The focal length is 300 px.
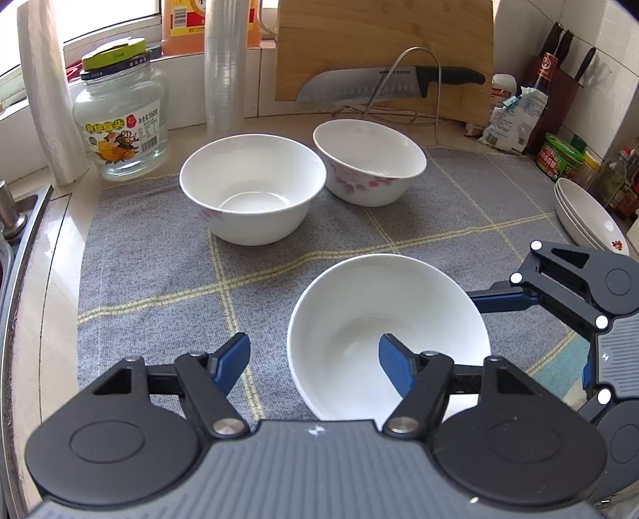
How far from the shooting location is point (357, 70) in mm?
305

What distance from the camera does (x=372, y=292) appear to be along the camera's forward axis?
179mm

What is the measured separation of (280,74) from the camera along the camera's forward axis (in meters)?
0.294

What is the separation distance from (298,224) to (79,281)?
19.2 centimetres

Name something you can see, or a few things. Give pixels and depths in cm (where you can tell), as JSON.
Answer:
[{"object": "grey checked mat", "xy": [160, 256], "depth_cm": 21.8}, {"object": "cutting board", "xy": [383, 48], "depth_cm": 30.3}, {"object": "wire rack", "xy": [383, 86]}, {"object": "knife block", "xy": [563, 68]}, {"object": "glass jar", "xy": [120, 120]}]

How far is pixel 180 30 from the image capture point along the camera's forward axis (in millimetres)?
258

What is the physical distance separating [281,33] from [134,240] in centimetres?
27.8

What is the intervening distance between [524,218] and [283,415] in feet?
1.261

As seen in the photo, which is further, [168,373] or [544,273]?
[544,273]

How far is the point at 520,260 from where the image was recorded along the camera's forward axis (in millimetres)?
278

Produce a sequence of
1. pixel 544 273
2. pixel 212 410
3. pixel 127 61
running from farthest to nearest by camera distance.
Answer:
pixel 127 61 > pixel 544 273 > pixel 212 410

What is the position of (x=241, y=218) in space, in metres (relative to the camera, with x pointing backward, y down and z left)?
(-0.185, -0.031, 0.048)

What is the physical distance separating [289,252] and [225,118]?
197 mm

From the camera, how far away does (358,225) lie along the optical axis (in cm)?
27.0

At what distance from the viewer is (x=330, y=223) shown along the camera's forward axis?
25.7 centimetres

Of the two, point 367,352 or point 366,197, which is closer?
point 367,352

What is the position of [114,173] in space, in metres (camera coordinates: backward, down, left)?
(-0.267, -0.106, 0.228)

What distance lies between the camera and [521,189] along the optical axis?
15.29 inches
